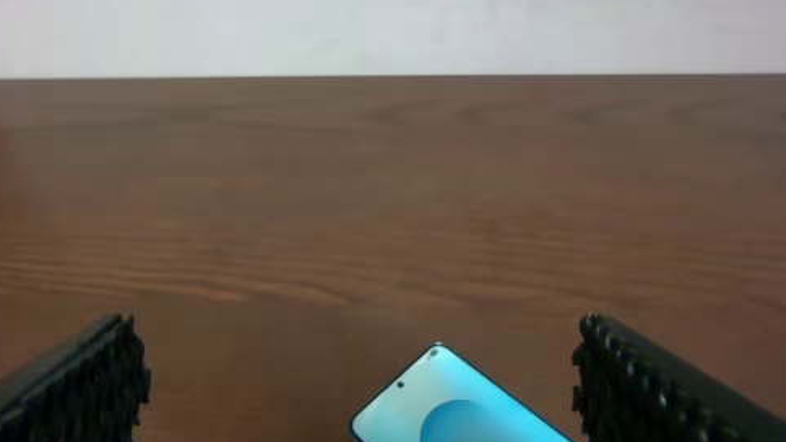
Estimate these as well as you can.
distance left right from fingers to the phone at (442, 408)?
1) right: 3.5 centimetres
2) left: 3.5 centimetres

1

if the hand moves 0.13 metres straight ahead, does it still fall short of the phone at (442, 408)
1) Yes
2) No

2

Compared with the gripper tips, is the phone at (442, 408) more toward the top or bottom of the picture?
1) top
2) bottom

2

